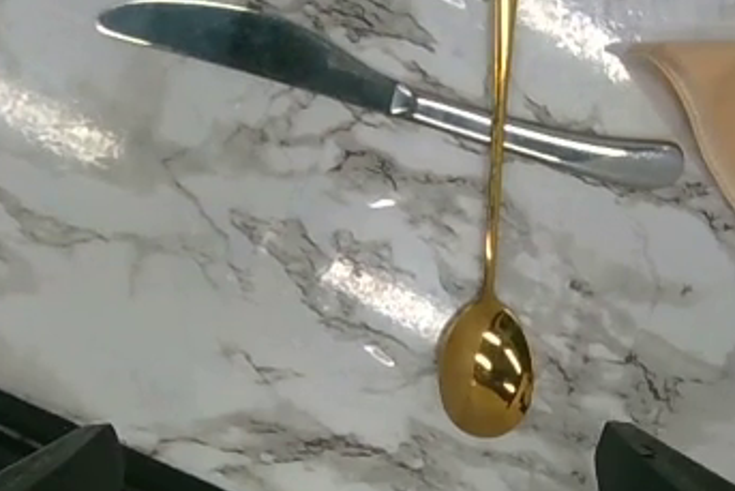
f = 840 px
left/right distance from the fingertips to the knife at (251, 41)
(1) right by 0.043 meters
(2) left by 0.043 meters
(2) left by 0.043 meters

How far from the camera would you say the spoon at (485, 352) is?
(1) 0.161 meters
(2) 0.337 meters
(2) 0.337 meters

Am I to the right of the spoon at (485, 352), meaning I should slide left?
(1) Yes
(2) No
(2) No

fingertips to the knife at (251, 41), forward component along the tool axis only?
(1) 0.198 meters
(2) 0.107 meters
(1) 0.198 meters

